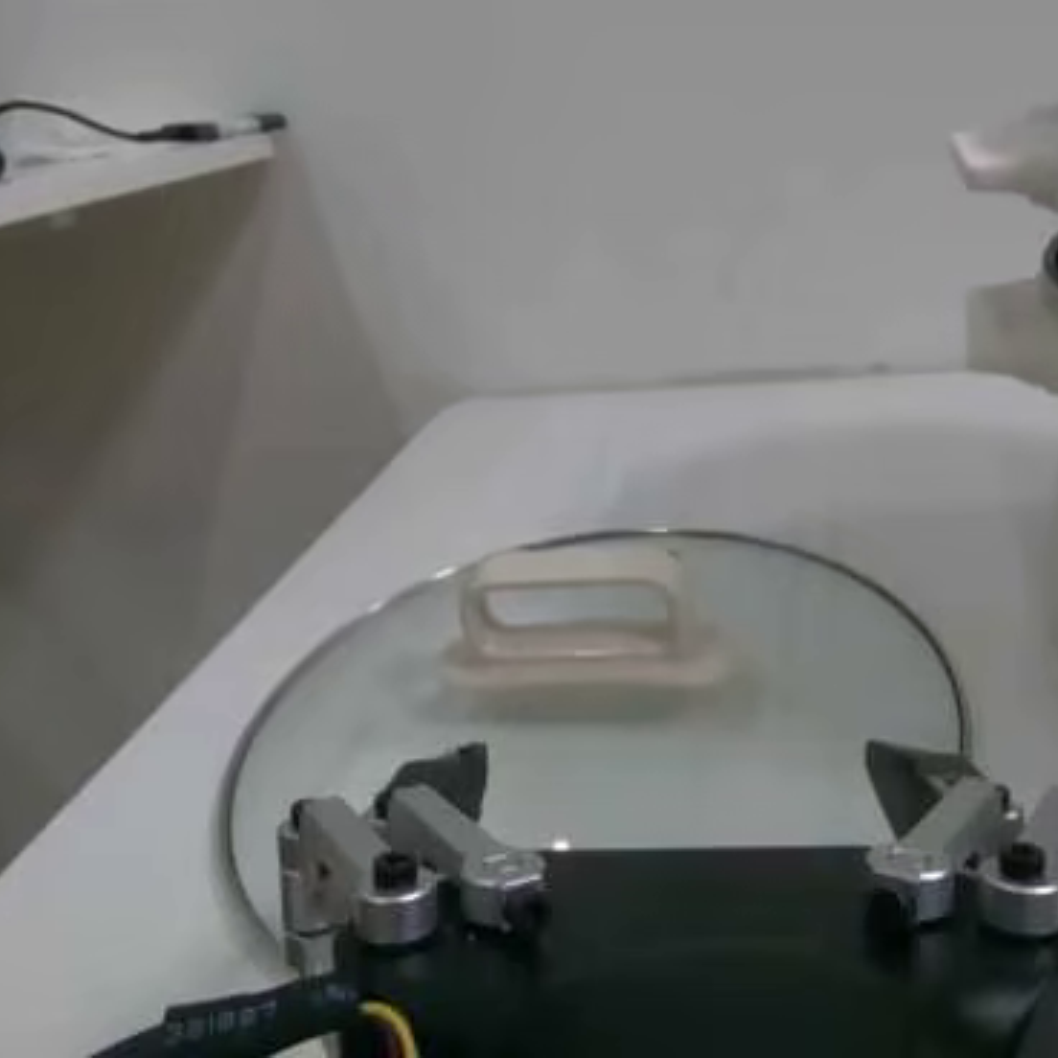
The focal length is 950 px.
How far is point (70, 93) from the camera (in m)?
0.682
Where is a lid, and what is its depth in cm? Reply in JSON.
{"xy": [674, 674], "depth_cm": 34.6}
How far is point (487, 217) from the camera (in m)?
0.673
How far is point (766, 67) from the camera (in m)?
0.599
